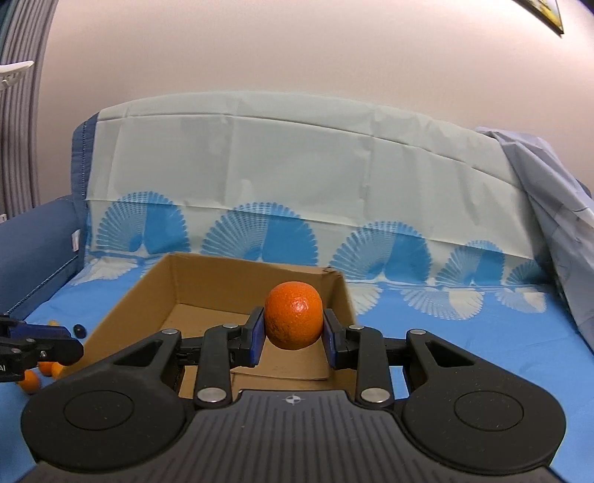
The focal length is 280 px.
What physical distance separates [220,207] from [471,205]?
0.65 metres

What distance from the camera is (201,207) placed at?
1.991 feet

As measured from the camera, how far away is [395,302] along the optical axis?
1.899 ft

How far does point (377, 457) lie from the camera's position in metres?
0.04

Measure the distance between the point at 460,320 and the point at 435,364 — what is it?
22.62 inches

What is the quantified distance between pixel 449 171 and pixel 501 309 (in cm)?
38.4

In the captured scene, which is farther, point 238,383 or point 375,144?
point 375,144

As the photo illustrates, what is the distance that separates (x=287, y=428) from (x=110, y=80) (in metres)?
1.04

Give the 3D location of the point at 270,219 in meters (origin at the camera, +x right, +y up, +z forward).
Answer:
(-0.053, 0.069, 0.618)

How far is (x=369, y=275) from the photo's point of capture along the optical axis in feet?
2.17

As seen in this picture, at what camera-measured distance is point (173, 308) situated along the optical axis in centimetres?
44.4

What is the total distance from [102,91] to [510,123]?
4.715ft

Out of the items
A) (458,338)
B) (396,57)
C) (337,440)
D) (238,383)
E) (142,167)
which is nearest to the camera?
(337,440)

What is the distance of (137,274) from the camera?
586 millimetres

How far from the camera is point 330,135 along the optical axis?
23.48 inches

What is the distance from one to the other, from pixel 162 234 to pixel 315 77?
23.31 inches

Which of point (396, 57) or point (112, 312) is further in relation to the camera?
point (396, 57)

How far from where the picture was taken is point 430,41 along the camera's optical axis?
627 mm

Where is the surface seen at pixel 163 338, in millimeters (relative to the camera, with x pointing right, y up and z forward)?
(-45, -31, 86)

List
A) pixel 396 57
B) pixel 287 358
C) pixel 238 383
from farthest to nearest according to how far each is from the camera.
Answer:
1. pixel 396 57
2. pixel 287 358
3. pixel 238 383

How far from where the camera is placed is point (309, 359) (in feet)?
1.24

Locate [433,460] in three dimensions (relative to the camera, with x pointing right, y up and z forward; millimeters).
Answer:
(26, -39, 36)
